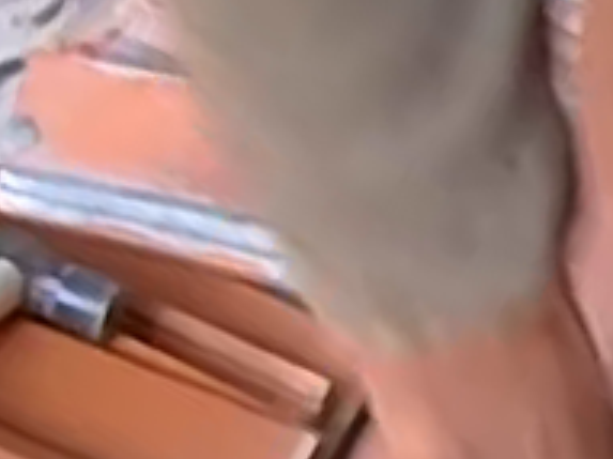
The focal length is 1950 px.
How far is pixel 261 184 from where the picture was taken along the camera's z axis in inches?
16.44

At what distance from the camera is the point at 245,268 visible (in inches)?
35.50

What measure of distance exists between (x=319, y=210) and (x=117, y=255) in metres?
0.488

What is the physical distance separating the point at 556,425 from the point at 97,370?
1.268ft

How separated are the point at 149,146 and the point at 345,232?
496 mm

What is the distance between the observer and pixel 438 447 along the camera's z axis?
478 millimetres

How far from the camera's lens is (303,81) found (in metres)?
0.405

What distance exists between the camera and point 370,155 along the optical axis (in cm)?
42.1

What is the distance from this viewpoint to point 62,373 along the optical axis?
0.817m

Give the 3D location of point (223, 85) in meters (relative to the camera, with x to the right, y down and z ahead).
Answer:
(-0.017, -0.030, 0.402)

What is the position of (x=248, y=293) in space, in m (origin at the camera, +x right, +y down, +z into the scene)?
(-0.026, 0.029, 0.890)

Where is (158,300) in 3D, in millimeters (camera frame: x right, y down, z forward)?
(-67, 32, 878)

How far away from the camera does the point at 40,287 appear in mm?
829

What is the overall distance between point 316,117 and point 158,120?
1.672ft

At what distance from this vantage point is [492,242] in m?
0.439

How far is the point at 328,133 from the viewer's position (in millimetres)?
415
